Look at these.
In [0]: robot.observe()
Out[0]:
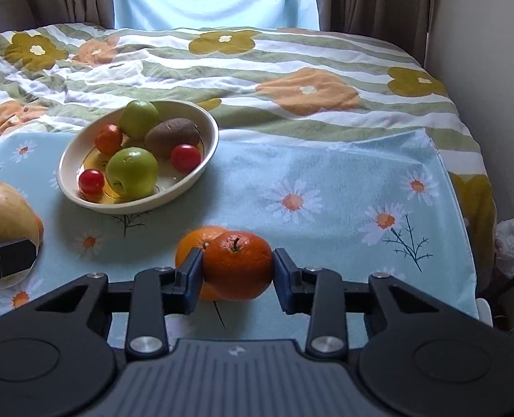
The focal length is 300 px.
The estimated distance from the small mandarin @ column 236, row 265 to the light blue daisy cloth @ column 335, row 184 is 23.0 cm.
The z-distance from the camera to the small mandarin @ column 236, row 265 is 12.8 cm.
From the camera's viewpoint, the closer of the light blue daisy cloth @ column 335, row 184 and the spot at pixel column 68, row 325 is the spot at pixel column 68, row 325.
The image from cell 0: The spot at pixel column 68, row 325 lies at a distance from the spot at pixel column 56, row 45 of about 156.5 cm.
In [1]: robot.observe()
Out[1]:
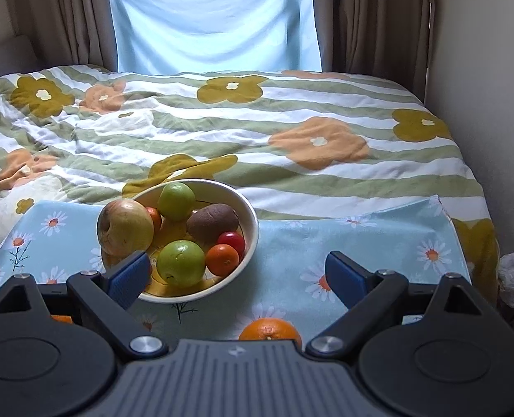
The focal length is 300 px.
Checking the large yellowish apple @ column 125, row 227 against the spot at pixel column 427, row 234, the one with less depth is the large yellowish apple @ column 125, row 227.
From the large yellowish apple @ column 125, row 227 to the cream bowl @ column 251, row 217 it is 15.2 cm.
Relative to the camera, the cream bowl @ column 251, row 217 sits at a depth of 38.1 cm.
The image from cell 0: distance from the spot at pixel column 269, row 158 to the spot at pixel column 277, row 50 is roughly 78.5 cm
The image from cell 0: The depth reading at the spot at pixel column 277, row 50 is 97.2 cm.
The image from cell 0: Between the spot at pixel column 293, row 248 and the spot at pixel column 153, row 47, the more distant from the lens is the spot at pixel column 153, row 47.
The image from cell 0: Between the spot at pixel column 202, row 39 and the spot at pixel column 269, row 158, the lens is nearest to the spot at pixel column 269, row 158.
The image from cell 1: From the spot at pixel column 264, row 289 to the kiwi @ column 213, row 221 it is 10.3 cm.
